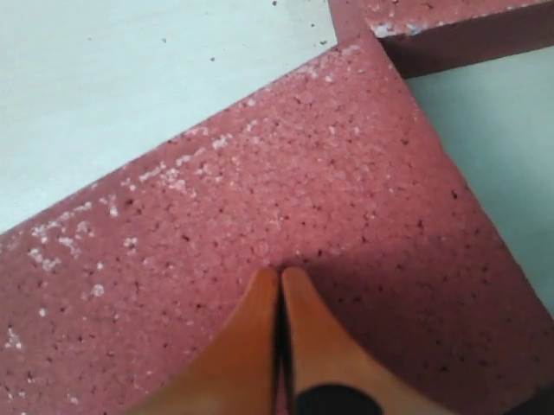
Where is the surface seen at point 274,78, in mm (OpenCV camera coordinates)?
(0, -48, 184)

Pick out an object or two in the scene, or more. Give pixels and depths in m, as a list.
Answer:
- loose brick (260,173): 0.127 m
- back-row brick (433,26): 0.136 m

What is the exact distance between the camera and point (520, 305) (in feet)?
0.39

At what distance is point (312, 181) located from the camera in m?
0.13

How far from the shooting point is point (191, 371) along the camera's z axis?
0.07 m

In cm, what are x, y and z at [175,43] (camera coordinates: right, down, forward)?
(-4.4, -6.3, 18.5)

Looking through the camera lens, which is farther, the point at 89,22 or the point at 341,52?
the point at 89,22

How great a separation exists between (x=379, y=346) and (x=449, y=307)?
2.2cm

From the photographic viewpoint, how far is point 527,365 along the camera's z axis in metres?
0.12

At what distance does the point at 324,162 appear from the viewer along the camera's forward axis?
12.6 centimetres

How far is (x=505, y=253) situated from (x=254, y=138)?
0.259ft

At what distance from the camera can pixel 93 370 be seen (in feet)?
0.40

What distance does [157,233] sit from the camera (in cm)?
12.6

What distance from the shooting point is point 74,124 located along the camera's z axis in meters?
0.18

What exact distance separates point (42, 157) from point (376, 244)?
0.14 metres

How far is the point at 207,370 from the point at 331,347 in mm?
23

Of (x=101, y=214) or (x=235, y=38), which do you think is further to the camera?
(x=235, y=38)
